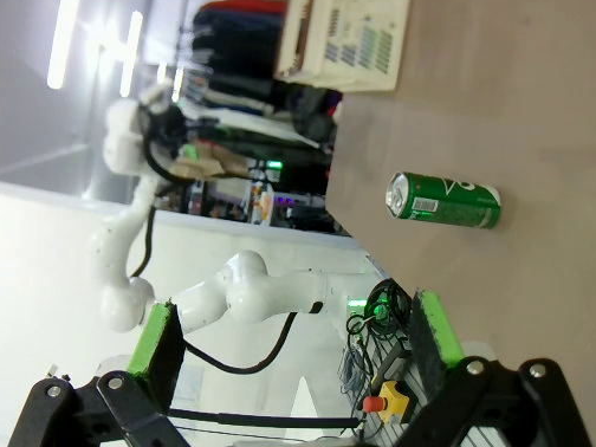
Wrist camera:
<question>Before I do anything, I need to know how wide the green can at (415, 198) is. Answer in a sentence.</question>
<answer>The width across the green can at (415, 198) works out to 4.9 cm.</answer>
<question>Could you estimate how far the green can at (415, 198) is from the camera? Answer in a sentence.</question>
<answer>The depth of the green can at (415, 198) is 43.1 cm.</answer>
